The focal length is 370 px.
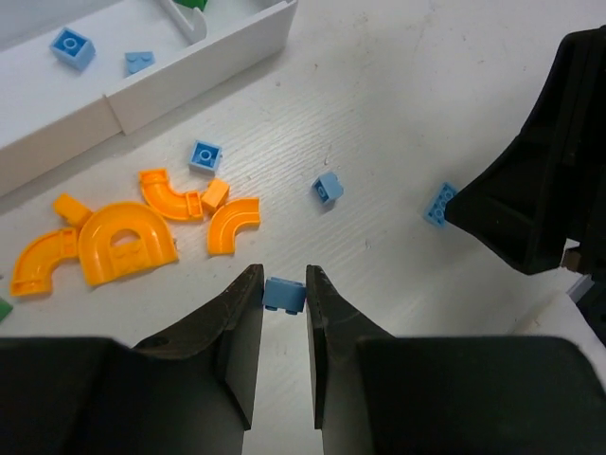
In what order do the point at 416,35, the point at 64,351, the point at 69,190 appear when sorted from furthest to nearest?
the point at 416,35 → the point at 69,190 → the point at 64,351

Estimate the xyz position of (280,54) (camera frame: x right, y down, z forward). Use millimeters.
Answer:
(-17, -124, 257)

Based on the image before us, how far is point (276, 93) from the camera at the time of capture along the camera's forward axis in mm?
250

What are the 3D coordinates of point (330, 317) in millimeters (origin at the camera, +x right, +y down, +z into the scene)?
(6, 21, 92)

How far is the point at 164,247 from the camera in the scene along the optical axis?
206 millimetres

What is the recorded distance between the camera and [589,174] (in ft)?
0.521

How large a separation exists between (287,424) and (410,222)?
14.9 centimetres

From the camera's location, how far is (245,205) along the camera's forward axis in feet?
0.727

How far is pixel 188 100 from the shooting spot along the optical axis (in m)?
0.233

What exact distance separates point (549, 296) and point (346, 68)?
0.729 ft

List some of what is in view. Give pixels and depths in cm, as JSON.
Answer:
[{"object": "table", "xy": [427, 114], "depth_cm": 27.6}]

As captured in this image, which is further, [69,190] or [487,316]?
[487,316]

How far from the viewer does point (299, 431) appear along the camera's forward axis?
20.9cm

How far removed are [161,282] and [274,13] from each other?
166 millimetres

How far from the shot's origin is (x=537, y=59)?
0.317 metres

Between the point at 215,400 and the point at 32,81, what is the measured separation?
9.05 inches

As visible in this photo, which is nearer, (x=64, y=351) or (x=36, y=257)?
(x=64, y=351)

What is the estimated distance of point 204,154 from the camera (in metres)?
0.222
